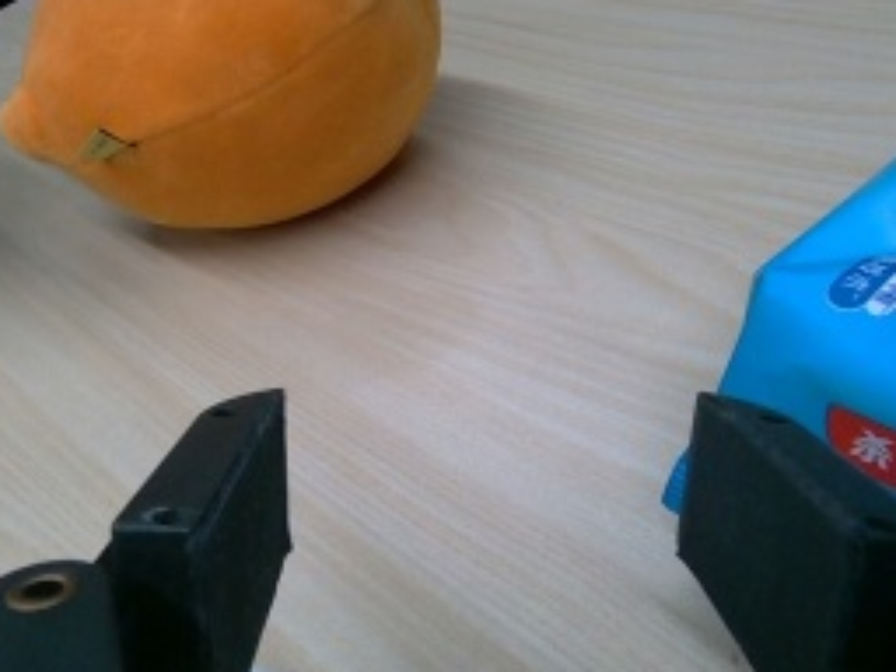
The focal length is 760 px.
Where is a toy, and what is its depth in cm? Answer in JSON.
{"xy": [225, 89], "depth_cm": 22.0}
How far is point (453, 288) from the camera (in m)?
0.238
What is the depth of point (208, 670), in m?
0.072
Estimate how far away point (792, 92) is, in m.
0.266
